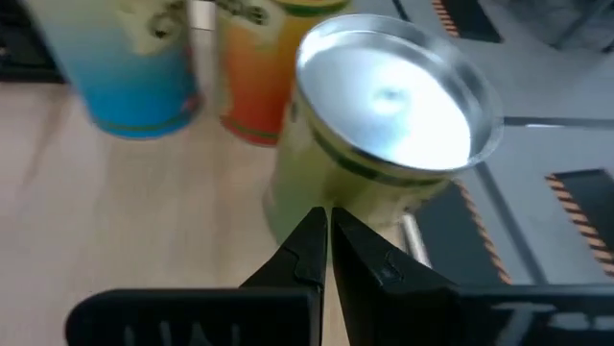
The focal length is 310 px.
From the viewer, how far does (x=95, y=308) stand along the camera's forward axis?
3.4 cm

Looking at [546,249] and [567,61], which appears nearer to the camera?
[546,249]

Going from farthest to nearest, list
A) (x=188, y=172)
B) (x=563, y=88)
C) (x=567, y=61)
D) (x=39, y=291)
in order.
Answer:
(x=567, y=61) → (x=563, y=88) → (x=188, y=172) → (x=39, y=291)

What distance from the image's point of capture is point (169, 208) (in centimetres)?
16.2

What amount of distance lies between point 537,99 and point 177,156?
251.5 centimetres

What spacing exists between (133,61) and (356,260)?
13.0 cm

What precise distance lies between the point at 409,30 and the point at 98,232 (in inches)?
6.56

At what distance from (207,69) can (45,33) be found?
0.099 m

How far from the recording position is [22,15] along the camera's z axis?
29.8 centimetres

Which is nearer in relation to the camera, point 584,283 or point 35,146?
point 35,146

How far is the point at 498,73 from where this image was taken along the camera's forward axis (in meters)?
2.110

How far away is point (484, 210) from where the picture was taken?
1438 mm

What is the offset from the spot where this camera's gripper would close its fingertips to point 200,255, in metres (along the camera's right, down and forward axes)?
(-0.062, 0.022, 0.045)

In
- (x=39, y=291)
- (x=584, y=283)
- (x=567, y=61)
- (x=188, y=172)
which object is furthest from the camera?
(x=567, y=61)

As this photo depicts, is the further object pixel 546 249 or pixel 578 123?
pixel 578 123

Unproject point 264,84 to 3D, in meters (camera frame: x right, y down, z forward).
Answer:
(-0.020, -0.044, 0.155)

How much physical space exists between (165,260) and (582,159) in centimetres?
236.4

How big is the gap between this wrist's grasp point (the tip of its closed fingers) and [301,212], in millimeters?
24

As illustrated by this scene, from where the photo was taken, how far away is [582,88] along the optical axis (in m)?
2.225

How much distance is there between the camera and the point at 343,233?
84mm

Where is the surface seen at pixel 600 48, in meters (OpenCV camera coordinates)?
(2.482, -1.044, 2.601)

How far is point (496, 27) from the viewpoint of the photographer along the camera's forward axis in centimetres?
246.3

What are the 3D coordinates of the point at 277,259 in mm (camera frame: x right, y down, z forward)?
(-6, 19, 69)

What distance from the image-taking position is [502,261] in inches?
51.73

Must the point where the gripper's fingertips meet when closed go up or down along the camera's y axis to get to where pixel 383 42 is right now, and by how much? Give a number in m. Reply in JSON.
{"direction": "up", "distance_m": 0.071}

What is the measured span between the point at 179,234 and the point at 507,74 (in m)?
2.550

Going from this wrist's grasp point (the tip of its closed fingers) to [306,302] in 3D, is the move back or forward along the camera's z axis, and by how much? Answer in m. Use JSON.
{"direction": "back", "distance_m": 0.074}
